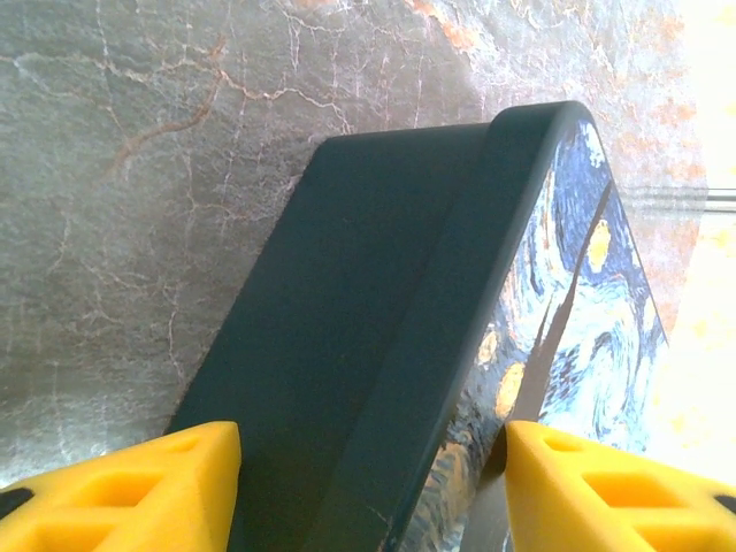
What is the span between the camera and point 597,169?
102 millimetres

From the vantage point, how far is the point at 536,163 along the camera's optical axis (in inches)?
3.32

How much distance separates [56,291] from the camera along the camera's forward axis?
96 mm

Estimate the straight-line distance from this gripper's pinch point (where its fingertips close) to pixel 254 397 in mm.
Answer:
27

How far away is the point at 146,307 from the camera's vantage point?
4.32 inches

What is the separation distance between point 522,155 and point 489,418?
5.0cm

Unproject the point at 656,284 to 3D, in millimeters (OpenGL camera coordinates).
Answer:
(320, -8, -489)

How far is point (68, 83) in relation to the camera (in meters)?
0.092

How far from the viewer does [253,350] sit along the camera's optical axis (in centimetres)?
10.8

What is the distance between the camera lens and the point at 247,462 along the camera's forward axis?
93 millimetres

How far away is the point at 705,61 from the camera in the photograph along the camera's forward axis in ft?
1.548

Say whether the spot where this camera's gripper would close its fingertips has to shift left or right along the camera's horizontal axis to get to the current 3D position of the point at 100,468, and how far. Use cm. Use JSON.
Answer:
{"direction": "left", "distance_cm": 4.3}

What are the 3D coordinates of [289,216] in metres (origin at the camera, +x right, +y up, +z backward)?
(-0.021, 0.017, -0.129)

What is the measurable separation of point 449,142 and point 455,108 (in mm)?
94

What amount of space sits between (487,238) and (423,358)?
0.025 m

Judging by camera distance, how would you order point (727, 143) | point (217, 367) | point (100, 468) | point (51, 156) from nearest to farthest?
point (100, 468) → point (51, 156) → point (217, 367) → point (727, 143)

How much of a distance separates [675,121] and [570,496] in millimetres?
507

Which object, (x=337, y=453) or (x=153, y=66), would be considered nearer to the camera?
(x=337, y=453)

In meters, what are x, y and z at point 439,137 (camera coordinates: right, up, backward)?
(0.018, 0.032, -0.105)

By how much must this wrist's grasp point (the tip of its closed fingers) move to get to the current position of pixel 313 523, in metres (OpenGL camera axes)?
(-0.010, -0.007, 0.017)

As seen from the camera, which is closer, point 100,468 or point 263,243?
point 100,468

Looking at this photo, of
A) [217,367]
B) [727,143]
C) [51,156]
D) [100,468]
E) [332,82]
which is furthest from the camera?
[727,143]

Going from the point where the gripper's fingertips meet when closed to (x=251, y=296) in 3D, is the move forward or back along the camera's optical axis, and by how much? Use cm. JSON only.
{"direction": "forward", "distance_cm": 2.7}

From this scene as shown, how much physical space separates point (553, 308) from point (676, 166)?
0.489 metres

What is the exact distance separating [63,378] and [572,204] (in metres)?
0.117

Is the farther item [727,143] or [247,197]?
[727,143]

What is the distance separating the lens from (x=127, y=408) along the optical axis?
110 millimetres
